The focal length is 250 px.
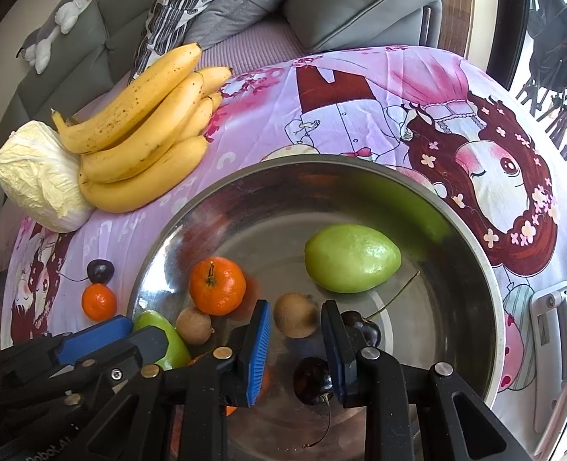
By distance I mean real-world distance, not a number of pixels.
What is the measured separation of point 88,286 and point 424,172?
0.311 metres

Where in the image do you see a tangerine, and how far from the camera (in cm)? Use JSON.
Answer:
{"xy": [218, 285], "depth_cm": 14.0}

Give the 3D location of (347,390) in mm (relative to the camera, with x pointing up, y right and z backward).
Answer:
(-52, 20, -65)

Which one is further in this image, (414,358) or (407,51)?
(407,51)

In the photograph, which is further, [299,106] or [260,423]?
[299,106]

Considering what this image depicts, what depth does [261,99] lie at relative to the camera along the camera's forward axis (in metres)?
0.261

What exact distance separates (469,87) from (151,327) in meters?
0.376

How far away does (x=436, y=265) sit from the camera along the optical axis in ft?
0.419

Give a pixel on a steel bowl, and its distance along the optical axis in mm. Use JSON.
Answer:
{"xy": [468, 241], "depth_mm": 108}

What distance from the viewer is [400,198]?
137 millimetres

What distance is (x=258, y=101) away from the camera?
0.261 meters

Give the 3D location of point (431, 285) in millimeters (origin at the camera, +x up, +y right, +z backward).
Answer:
(-33, 92, -129)

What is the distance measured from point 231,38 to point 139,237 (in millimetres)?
444

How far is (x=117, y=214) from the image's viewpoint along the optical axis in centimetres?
23.9

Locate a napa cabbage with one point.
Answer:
[42,175]

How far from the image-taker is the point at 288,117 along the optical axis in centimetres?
23.2

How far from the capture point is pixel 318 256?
0.128m

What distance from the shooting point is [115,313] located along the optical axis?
0.182 meters

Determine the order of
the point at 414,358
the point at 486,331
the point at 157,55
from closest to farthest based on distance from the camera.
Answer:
the point at 486,331 < the point at 414,358 < the point at 157,55

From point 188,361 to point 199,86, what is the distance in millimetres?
241

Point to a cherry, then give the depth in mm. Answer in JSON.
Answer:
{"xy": [100, 271], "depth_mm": 189}
